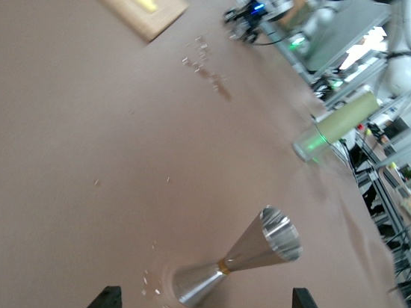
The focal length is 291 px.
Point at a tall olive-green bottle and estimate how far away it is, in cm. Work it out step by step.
Pixel: (337, 124)
Edge pixels: (296, 153), (375, 98)
Size in the image = √((375 − 296)² + (153 − 98)²) = 96 px
Physical size ≈ 23.3 cm
Depth = focal length × physical size / size in the image = 291 × 23.3 / 96 = 70.6 cm
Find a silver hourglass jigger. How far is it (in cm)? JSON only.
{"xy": [236, 258], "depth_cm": 23.3}
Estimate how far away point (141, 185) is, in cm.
30.4
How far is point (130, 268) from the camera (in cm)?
24.3
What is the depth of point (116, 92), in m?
0.360
